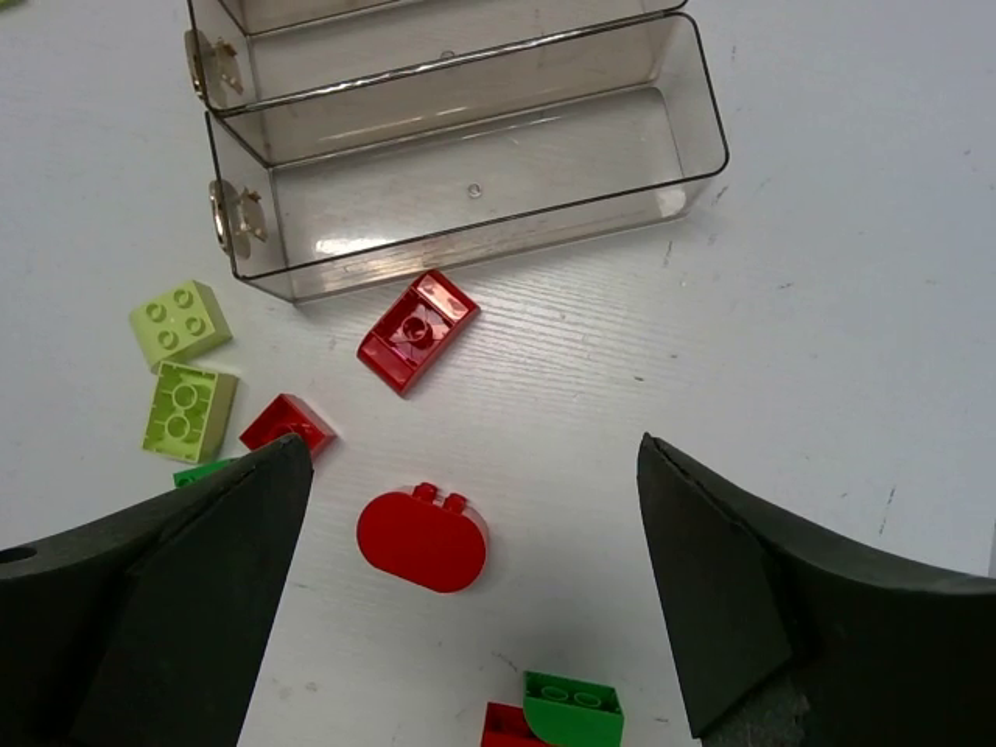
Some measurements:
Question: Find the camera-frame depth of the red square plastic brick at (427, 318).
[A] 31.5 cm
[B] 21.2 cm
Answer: A

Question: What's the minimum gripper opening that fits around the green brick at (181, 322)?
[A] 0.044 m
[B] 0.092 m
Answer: A

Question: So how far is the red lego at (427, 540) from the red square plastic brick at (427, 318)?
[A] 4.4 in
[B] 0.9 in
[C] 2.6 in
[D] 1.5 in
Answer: A

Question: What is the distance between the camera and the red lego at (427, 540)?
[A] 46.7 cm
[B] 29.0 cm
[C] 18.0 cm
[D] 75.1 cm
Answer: B

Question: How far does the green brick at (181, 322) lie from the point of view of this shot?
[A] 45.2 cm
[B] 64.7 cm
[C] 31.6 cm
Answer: C

